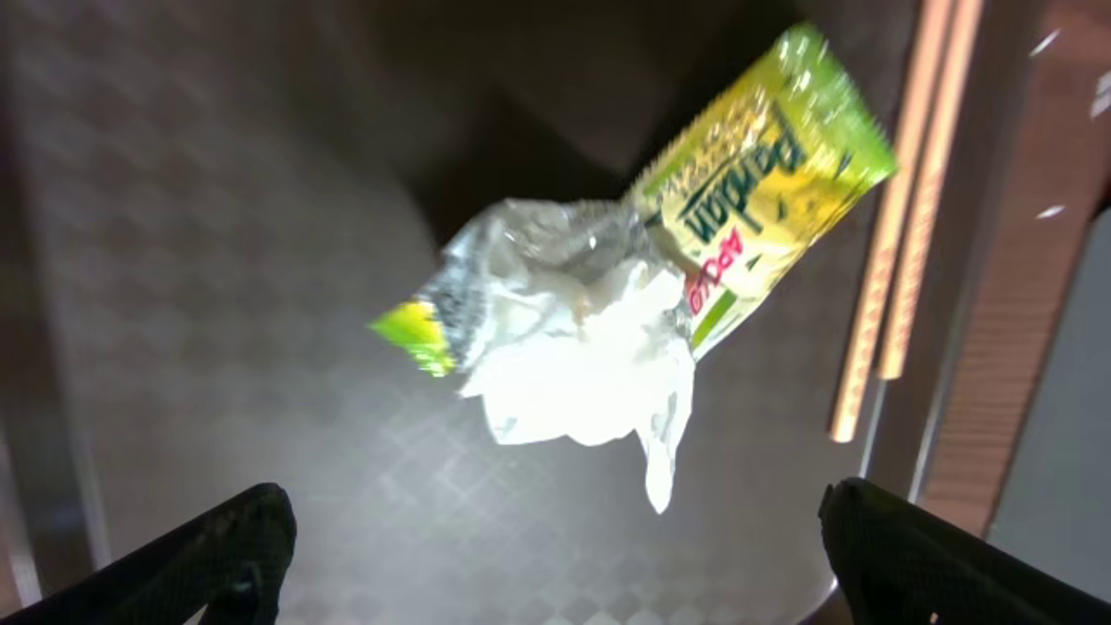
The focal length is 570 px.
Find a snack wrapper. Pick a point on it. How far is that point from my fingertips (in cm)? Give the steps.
Where the fingertips would meet: at (553, 513), depth ≈ 9.5 cm
Snack wrapper: at (776, 158), depth ≈ 16.6 cm
Forward = object depth - fingertip depth = 16.6 - 9.5 = 7.1 cm
Right of the fingertips ≈ 6.5 cm
Down from the fingertips ≈ -8.0 cm
Distance = sqrt(forward^2 + right^2 + down^2) = sqrt(7.1^2 + 6.5^2 + (-8.0)^2) = 12.5 cm
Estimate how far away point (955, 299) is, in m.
0.20
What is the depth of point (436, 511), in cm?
19.4
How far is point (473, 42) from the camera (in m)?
0.15
